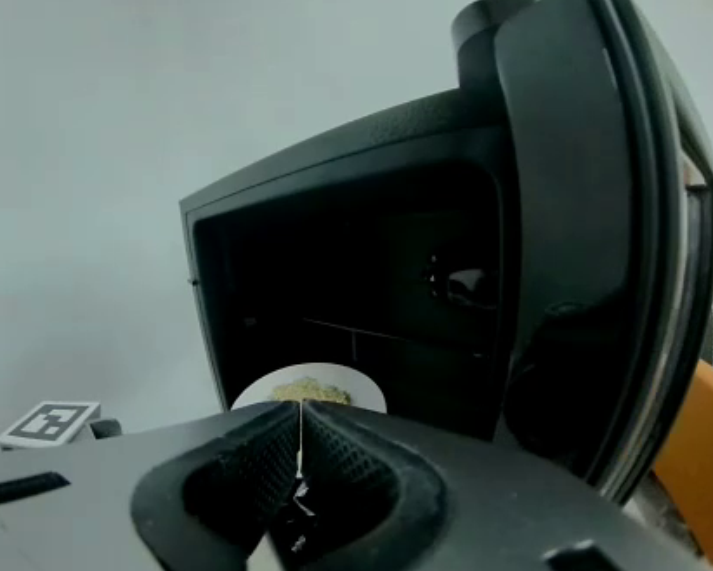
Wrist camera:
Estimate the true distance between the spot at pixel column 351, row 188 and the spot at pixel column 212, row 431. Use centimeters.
roughly 16 cm

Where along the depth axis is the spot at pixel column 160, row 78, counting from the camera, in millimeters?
611 mm, roughly.

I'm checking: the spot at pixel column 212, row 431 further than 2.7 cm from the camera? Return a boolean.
True

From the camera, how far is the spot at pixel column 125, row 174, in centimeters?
I'd say 61 cm.

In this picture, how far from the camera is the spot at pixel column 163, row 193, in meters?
Roughly 0.73 m.

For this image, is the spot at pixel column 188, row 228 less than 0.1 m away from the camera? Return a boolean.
False

